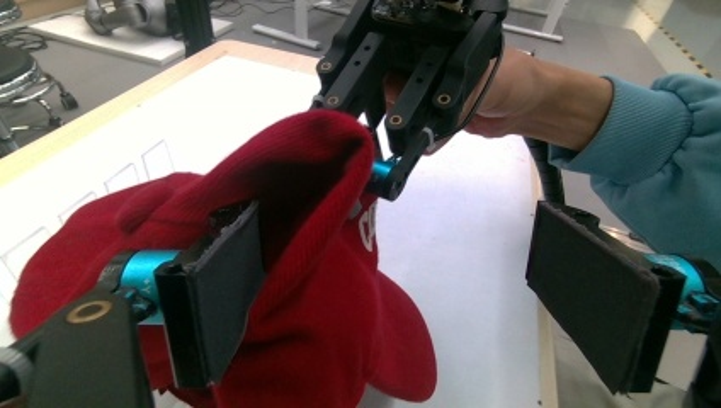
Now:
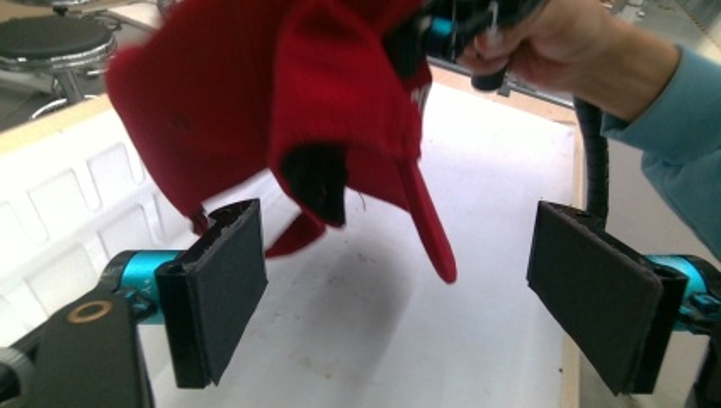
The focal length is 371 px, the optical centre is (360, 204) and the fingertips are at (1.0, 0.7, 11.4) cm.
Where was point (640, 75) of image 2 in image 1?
[578, 114]
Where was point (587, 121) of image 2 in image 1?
[534, 146]
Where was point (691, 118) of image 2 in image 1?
[631, 150]
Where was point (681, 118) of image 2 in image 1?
[621, 150]
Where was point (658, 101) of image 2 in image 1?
[599, 134]
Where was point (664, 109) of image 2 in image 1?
[604, 143]
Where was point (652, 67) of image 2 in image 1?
[588, 105]
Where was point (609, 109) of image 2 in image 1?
[554, 142]
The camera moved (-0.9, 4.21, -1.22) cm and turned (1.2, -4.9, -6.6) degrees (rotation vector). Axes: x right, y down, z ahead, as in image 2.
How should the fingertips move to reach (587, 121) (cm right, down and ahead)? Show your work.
Same point in image 1: (534, 146)
Lens distortion: small
With the camera's turn undone = (534, 146) rotated by (-1.2, 4.9, 6.6) degrees = (579, 175)
Disparity in y = 175 - 121 = 54 px
Pixels from centre = 175 - 204 = -29 px
Depth = (focal length × move down - pixels from centre × move ahead) / disparity = (371 × 4.21 - (-29) × (-1.22)) / 54 = (1561.91 - 35.38) / 54 = 1526.53 / 54 = 28.3 cm
Right of the camera ≈ 17.5 cm
Down from the camera ≈ -6.3 cm
Offset = (right, down, depth) - fingertips = (17.5, -6.3, 28.3) - (1.0, 0.7, 11.4) = (16.5, -7.0, 16.9) cm
Between the fingers? no
